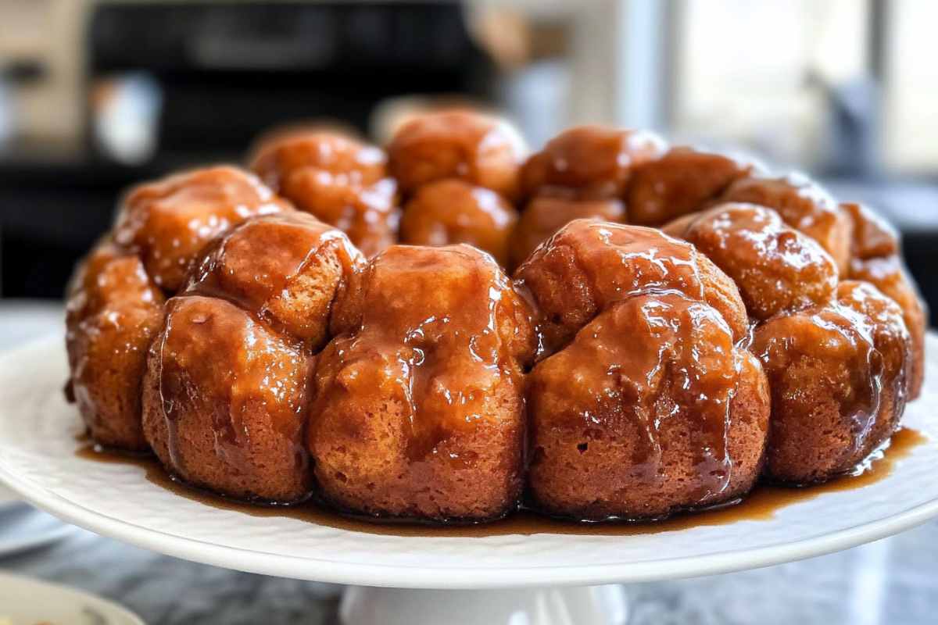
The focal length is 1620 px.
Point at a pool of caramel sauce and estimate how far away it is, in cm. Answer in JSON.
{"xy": [529, 519], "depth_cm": 45.8}
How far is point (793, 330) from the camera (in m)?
0.47
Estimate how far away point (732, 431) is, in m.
0.46
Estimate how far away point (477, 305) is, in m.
0.45
